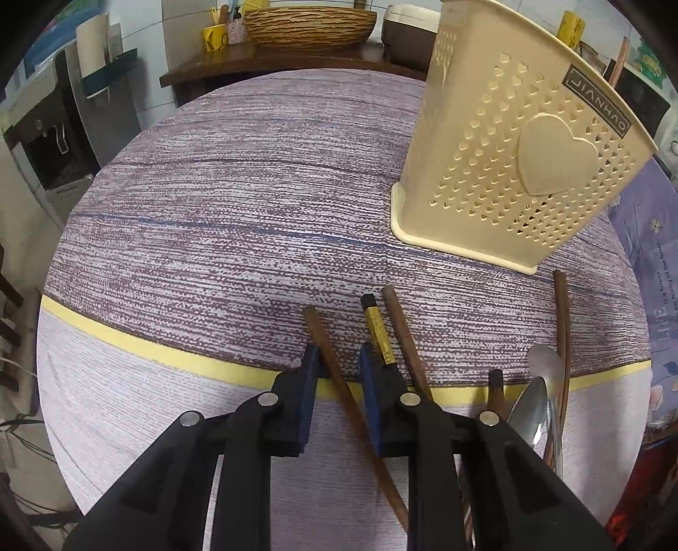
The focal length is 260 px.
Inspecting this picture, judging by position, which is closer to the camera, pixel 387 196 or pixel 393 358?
pixel 393 358

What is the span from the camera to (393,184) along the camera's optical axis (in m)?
0.198

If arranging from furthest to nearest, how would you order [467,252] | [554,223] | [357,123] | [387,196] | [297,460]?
[357,123]
[387,196]
[467,252]
[554,223]
[297,460]

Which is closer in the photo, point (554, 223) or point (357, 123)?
point (554, 223)

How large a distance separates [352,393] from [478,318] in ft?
0.306

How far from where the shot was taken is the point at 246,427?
62 mm

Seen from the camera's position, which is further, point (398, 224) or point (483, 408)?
point (398, 224)

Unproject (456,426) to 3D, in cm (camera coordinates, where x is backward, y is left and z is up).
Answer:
(-6.7, -3.7, -4.5)

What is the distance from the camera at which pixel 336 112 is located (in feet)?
0.837

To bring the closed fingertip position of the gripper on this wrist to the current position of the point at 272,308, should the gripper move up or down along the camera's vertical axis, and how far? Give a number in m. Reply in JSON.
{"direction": "up", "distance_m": 0.022}

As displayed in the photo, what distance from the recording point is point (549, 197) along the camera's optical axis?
0.110 m

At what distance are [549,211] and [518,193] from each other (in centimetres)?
3.0

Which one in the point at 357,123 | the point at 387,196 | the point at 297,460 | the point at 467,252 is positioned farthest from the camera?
the point at 357,123

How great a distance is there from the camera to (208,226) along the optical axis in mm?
161

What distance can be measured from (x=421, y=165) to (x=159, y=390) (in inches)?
7.34

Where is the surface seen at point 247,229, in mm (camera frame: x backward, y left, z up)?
(-162, 61, 37)

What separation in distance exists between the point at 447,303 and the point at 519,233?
0.071 m

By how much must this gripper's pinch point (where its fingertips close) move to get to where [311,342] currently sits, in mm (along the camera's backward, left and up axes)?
(-2, 14, 5)

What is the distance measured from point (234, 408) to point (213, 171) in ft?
0.604

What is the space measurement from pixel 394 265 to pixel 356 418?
0.094 meters

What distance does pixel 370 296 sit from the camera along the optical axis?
0.476 feet

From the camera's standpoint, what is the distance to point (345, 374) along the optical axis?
12.6 cm

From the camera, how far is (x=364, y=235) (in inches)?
6.66

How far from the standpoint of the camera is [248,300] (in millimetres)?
139

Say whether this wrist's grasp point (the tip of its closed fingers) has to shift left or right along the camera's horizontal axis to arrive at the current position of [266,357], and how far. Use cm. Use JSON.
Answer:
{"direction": "left", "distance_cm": 3.7}

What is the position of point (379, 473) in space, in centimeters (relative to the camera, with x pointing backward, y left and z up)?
(-10.2, -1.9, -9.2)

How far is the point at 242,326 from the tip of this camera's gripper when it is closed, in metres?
0.053
